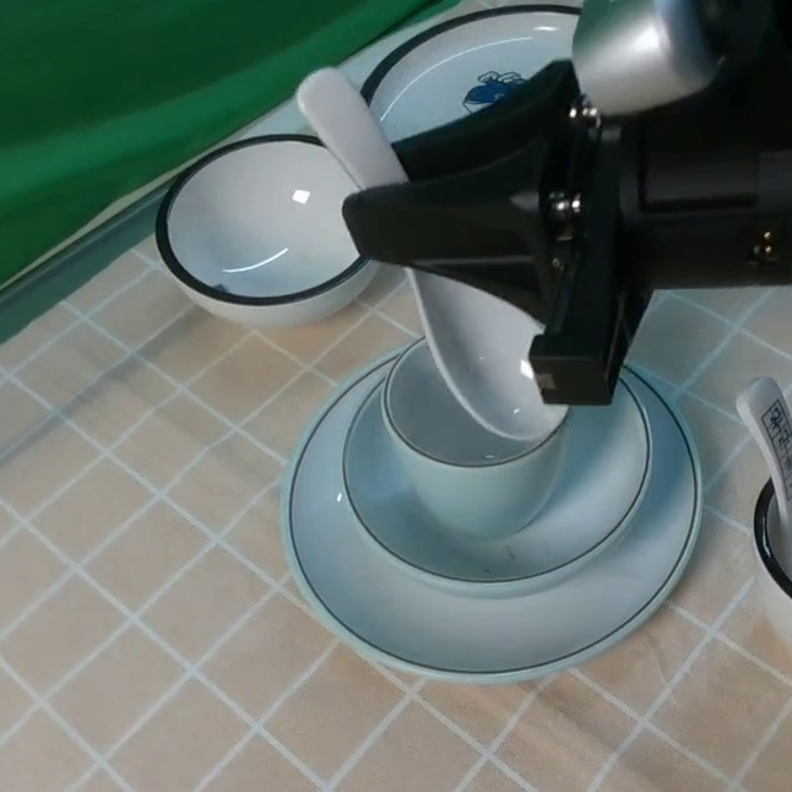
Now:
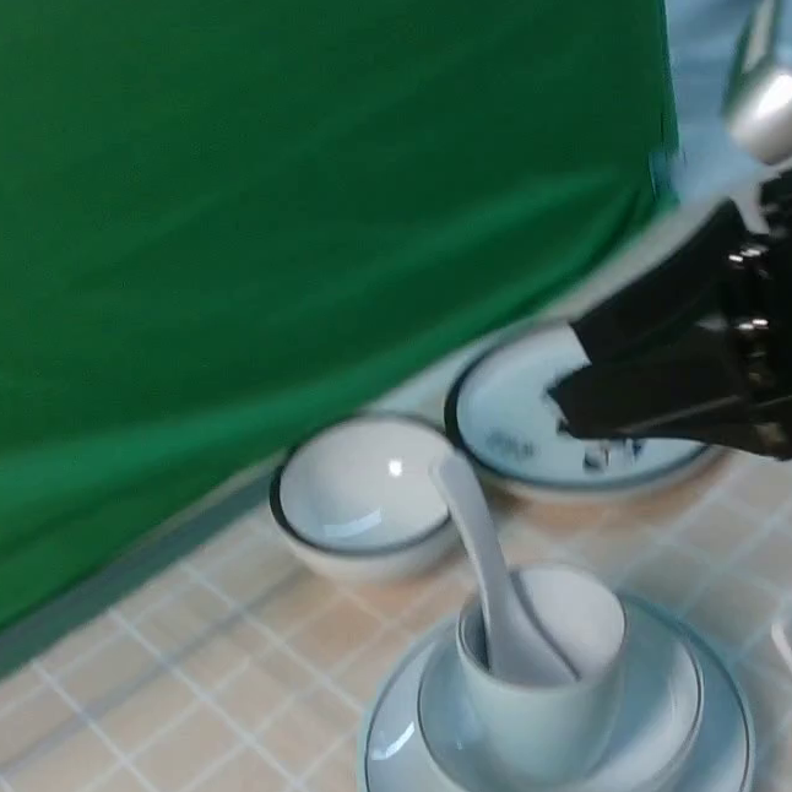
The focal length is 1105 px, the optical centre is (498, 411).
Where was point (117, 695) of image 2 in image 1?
[7, 453]
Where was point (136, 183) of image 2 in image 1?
out of view
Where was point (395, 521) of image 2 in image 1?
[302, 255]
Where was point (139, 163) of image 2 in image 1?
out of view
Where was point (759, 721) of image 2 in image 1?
[705, 456]
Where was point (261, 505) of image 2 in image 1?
[147, 242]
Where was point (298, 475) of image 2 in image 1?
[187, 201]
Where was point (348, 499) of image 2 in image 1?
[247, 231]
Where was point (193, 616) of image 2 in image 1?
[83, 362]
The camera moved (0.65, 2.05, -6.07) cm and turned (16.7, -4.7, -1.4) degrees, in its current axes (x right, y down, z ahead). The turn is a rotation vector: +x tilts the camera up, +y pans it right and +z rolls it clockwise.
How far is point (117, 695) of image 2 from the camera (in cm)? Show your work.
Match in image 1: (7, 453)
Lens distortion: small
With the camera's turn undone = (7, 453) rotated by (-16.7, 4.7, 1.4) degrees = (85, 770)
Shift in y = 770 − 695 = 75 px
Pixels from centre = 770 − 411 = 359 px
Depth = (focal length × move down − pixels from centre × move ahead) ÷ shift = (1105 × 2.05 − 359 × (-6.07)) ÷ 75 = (2265.25 − (-2179.13)) ÷ 75 = 4444.38 ÷ 75 = 59.3 cm
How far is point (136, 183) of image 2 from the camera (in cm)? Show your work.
Match in image 1: out of view, so can't triangulate
Estimated depth ≈ 62.6 cm
